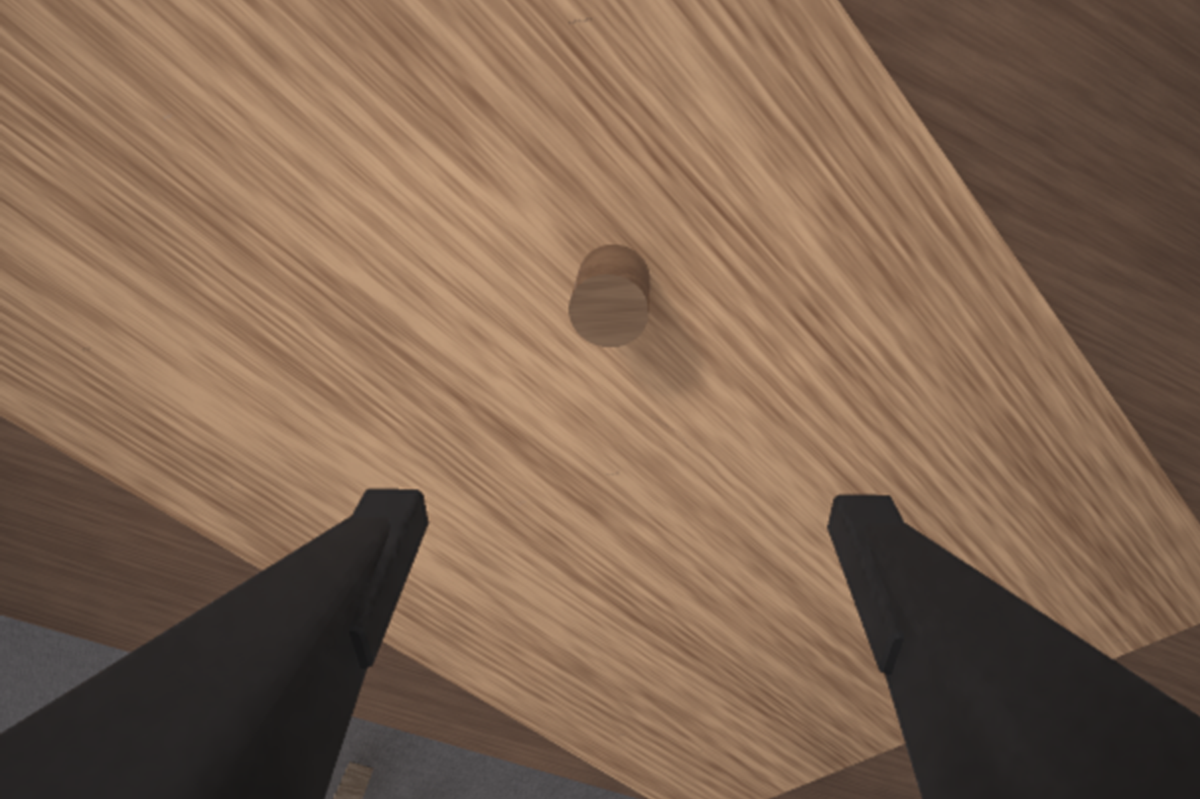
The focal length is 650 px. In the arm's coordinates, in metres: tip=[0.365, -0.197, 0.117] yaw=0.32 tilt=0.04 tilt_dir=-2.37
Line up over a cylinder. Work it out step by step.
Cylinder: at (610, 296)
Going straight down, the gripper lands at: (645, 258)
Gap right in the image: about -0.009 m
Gap up in the image: about -0.003 m
Image right, in the arm's axes = (cos(yaw), sin(yaw)) = (cos(0.32), sin(0.32)) = (0.949, 0.315)
Image up, in the arm's axes = (-sin(yaw), cos(yaw)) = (-0.315, 0.949)
Move = gap right * image right + gap up * image up = -0.009 * (0.949, 0.315) + (-0.003) * (-0.315, 0.949) = (-0.008, -0.006) m
Goal = tip + move = (0.365, -0.197) + (-0.008, -0.006) = (0.357, -0.203) m
Length of the move = sqrt((-0.008)^2 + (-0.006)^2) = 0.010 m
Lined up before the move (within 0.02 m)? 0.010 < 0.02, so yes
